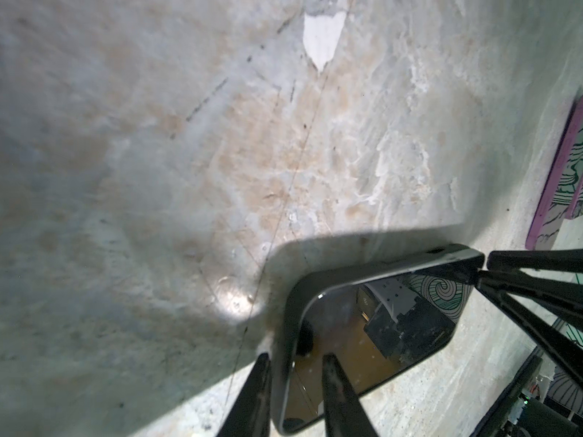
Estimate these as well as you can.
Q: Is the distance from the camera to pixel x=437, y=17 smaller than the distance from the camera to pixel x=180, y=389?
A: no
Q: Is the distance from the camera to pixel x=405, y=160 smaller than the distance from the camera to pixel x=40, y=368?
A: no
Q: Is the distance from the camera to pixel x=266, y=305 smaller than the distance from the camera to pixel x=542, y=16?
A: yes
Q: If I'm looking through this camera, how far away is pixel x=158, y=282?
A: around 74 millimeters
Q: How far off is pixel x=437, y=17 from pixel x=158, y=282?
A: around 153 millimeters
Q: Not the pixel distance, the real one: how far is pixel x=40, y=368 from pixel x=405, y=160?
A: around 149 millimeters
Q: dist pixel x=180, y=389 to pixel x=266, y=305?
A: around 39 millimeters
